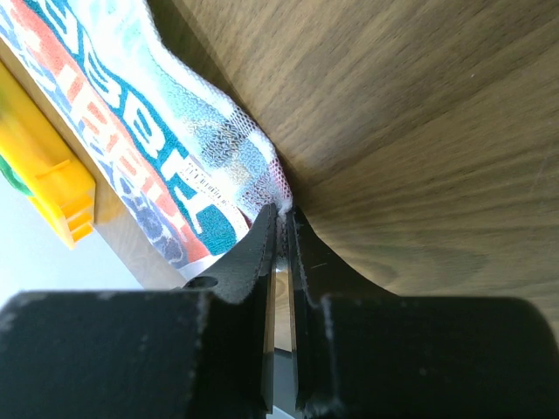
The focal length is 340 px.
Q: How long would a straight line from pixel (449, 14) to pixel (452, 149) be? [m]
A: 0.033
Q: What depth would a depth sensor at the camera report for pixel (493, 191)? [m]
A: 0.092
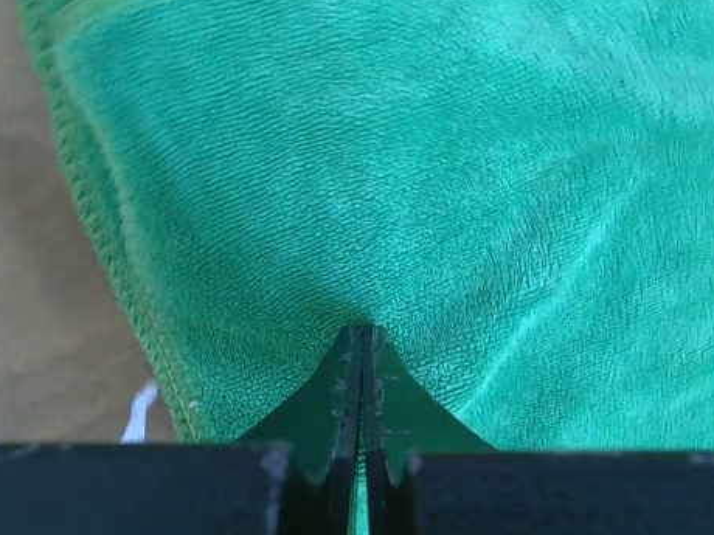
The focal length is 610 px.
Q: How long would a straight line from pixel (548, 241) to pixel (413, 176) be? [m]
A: 0.041
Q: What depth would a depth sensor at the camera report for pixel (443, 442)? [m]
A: 0.080
